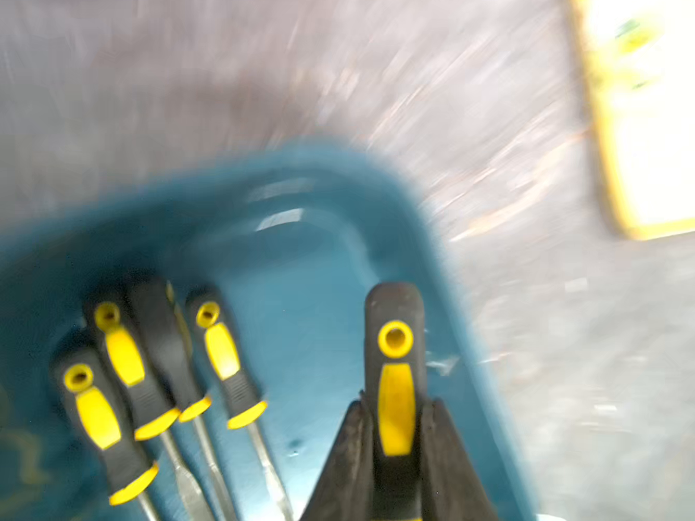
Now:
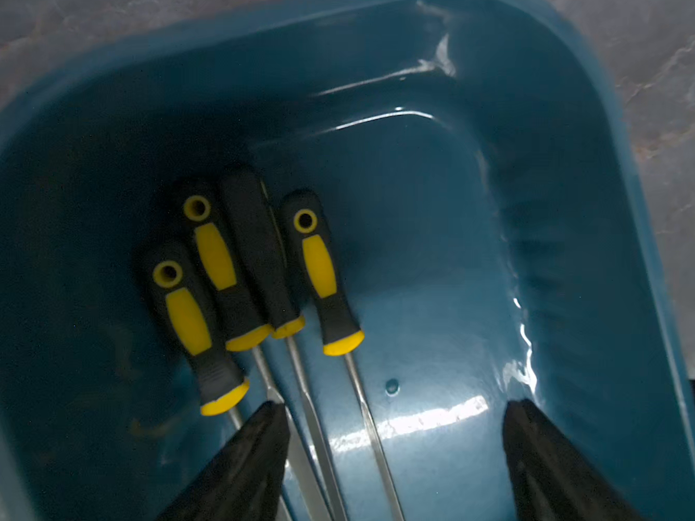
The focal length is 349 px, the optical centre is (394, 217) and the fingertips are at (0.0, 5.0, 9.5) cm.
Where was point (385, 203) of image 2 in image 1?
[280, 289]
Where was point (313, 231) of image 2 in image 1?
[216, 322]
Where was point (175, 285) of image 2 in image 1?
[85, 387]
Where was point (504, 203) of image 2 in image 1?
[376, 278]
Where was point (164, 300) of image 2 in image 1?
[74, 402]
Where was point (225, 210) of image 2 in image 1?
[133, 313]
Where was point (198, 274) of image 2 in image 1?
[107, 374]
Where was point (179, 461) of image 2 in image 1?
out of view
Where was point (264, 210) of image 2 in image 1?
[169, 310]
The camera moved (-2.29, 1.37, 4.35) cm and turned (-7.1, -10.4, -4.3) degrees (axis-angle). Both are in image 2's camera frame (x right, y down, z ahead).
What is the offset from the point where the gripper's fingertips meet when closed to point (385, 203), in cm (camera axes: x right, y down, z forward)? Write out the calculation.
Match in image 1: (280, 289)
Lens distortion: small
Without the rotation = (280, 289) rotated by (7.1, 10.4, 4.3) degrees = (345, 237)
Parallax in x = 345 − 385 = -40 px
Pixels from centre = 345 − 394 = -49 px
Depth = (focal length × move right − pixels from centre × move ahead) / parallax = (349 × (-2.29) − (-49) × 4.35) / (-40) = (-799.21 − (-213.15)) / (-40) = -586.06 / (-40) = 14.7 cm
Right of the camera = (x − centre x) × depth / focal length = (385 − 394) × 14.7 / 349 = -0.4 cm
Down from the camera = (y − centre y) × depth / focal length = (203 − 217) × 14.7 / 349 = -0.6 cm
From the fingertips = (right, down, depth) − fingertips = (-0.4, -0.6, 14.7) − (0.0, 5.0, 9.5) = (-0.4, -5.6, 5.2) cm
Would the fingertips close on that exact spot? no
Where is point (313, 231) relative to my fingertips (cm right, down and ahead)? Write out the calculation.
Match in image 1: (216, 322)
Lens distortion: small, but non-square pixels can throw off triangulation
Estimated depth ≈ 13.0 cm
Right of the camera = (x − centre x) × depth / focal length = (313 − 394) × 13.0 / 349 = -3.0 cm
Down from the camera = (y − centre y) × depth / focal length = (231 − 217) × 13.0 / 349 = 0.5 cm
From the fingertips = (right, down, depth) − fingertips = (-3.0, 0.5, 13.0) − (0.0, 5.0, 9.5) = (-3.0, -4.5, 3.5) cm
Would the fingertips close on that exact spot? no
